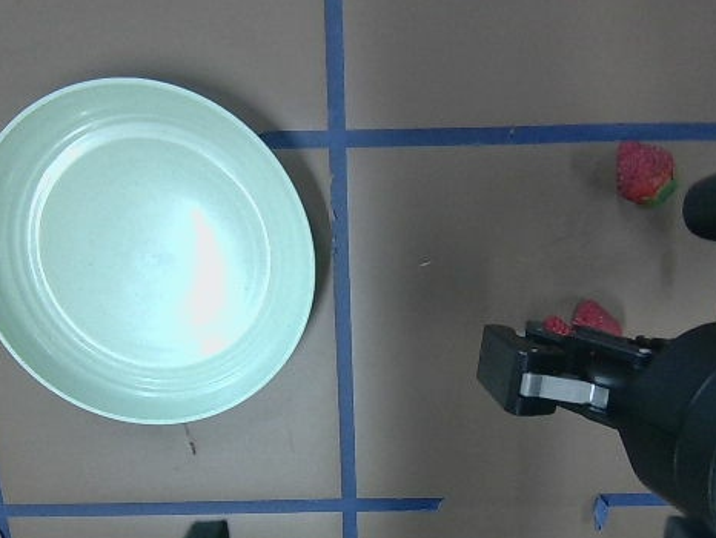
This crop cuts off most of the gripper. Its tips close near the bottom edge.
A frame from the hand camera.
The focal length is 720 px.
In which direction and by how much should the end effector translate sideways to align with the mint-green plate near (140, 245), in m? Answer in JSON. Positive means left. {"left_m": 0.167}
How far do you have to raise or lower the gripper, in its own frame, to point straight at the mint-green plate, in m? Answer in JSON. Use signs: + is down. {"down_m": -0.051}
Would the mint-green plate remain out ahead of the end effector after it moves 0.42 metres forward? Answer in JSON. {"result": false}
